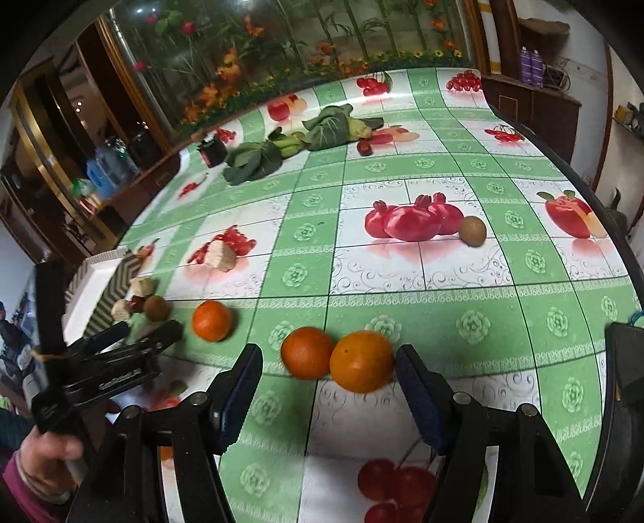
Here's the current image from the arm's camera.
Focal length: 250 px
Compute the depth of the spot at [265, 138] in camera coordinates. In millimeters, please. 483 millimeters
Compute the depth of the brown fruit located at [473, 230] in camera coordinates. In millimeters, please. 155 millimeters
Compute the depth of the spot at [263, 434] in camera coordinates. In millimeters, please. 131 millimeters
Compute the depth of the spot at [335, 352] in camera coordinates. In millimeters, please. 123 millimeters
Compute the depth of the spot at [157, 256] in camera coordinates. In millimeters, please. 305 millimeters
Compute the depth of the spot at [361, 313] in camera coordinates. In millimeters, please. 164 millimeters
